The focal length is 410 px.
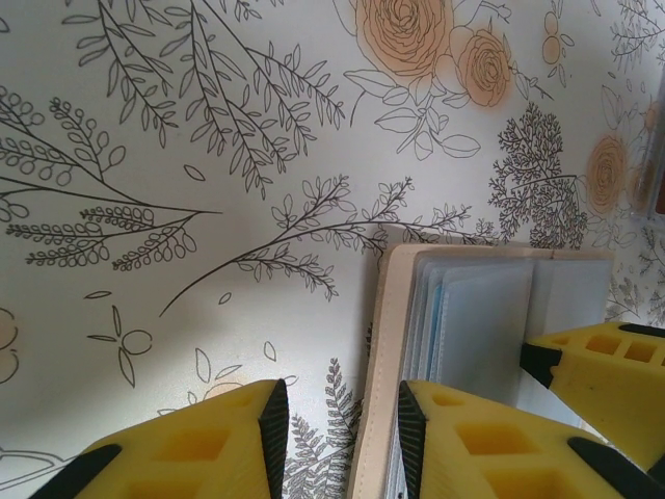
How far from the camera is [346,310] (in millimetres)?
132

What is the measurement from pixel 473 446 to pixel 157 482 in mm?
51

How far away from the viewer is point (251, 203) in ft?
0.360

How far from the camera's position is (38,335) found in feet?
0.290

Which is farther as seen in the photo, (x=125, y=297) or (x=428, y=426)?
(x=125, y=297)

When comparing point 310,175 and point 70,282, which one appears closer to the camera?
point 70,282

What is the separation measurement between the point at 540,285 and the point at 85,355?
0.175 metres

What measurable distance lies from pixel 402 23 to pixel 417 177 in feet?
0.160

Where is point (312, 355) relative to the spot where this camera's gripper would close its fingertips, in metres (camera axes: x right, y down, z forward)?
(-0.009, -0.001, 0.034)

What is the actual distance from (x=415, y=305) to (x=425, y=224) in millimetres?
29

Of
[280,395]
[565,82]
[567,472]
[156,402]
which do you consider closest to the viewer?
[567,472]

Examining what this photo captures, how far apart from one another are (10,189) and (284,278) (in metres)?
0.066

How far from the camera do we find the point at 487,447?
7.0 centimetres

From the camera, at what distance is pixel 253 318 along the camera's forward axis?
115 millimetres

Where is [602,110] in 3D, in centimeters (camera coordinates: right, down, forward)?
(13.0, -6.8, 19.6)

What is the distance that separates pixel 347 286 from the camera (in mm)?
131

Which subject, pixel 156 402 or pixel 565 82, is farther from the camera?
pixel 565 82

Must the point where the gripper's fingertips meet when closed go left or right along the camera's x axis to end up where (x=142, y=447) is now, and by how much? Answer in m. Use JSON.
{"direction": "left", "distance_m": 0.032}

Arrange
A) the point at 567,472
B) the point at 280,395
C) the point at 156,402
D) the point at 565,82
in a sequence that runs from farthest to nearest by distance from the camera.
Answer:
the point at 565,82 > the point at 156,402 > the point at 280,395 > the point at 567,472

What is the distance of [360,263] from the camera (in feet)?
0.433

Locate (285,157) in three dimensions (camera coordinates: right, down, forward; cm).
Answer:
(-1.4, -2.6, 11.3)

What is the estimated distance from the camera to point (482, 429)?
6.9cm

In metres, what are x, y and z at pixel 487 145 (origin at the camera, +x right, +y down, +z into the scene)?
(0.059, -0.041, 0.156)

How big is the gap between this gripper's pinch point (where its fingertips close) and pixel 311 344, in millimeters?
35

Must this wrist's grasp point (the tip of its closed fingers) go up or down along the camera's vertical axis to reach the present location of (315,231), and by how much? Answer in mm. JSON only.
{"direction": "up", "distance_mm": 40}

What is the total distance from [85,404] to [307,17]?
11.4 cm

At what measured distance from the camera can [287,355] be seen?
123mm
